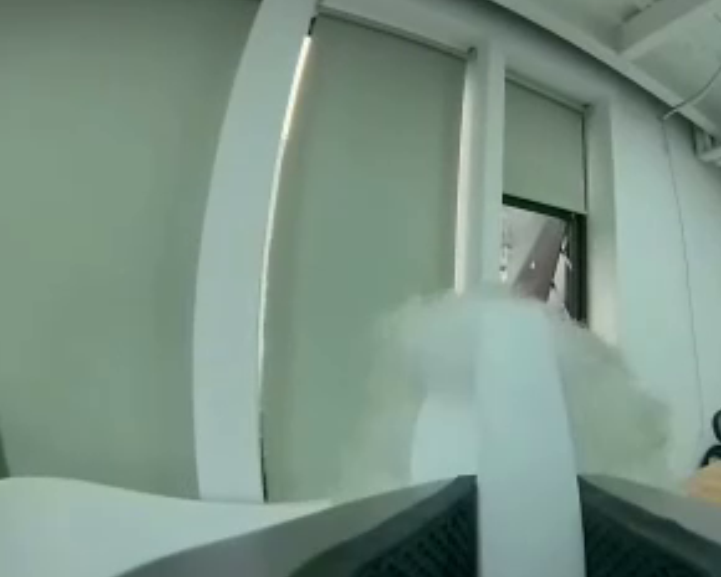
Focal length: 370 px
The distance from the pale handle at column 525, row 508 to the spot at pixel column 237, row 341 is 1.2 m.
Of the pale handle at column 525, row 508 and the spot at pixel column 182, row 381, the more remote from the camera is the spot at pixel column 182, row 381.
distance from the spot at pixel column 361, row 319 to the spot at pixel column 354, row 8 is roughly 1.3 m
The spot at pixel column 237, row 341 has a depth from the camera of 1.2 m.
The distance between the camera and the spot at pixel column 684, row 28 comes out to 1.1 m.
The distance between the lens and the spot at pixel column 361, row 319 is 1.5 m.
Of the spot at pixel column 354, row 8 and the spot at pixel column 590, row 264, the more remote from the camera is the spot at pixel column 590, row 264.
